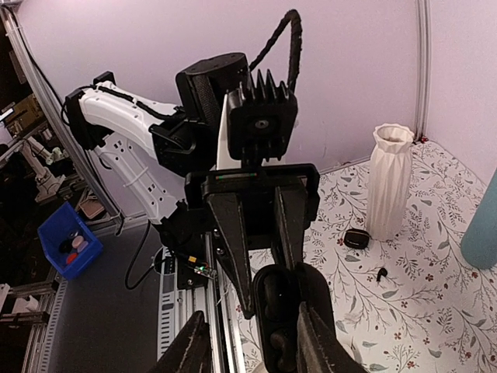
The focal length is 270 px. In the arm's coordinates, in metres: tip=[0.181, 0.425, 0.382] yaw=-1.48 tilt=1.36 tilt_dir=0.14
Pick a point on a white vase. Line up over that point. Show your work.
White vase: at (390, 165)
Spot straight below the gripper: (272, 350)
Gap right in the picture ≈ 0.196 m
Gap up in the picture ≈ 0.286 m
Picture right, in the arm's axes = (cos(yaw), sin(yaw)) = (cos(-1.48), sin(-1.48)) = (0.091, -0.996)
Picture up, in the arm's axes = (-sin(yaw), cos(yaw)) = (0.996, 0.091)
Move = gap right × picture right + gap up × picture up = 0.196 × (0.091, -0.996) + 0.286 × (0.996, 0.091) = (0.303, -0.169) m
Target = tip + move = (0.181, 0.425) + (0.303, -0.169) = (0.484, 0.256) m
Length of the move = √(0.303² + (-0.169)²) = 0.347 m
Lined up already (within 0.02 m)? 0.347 ≥ 0.02, so no
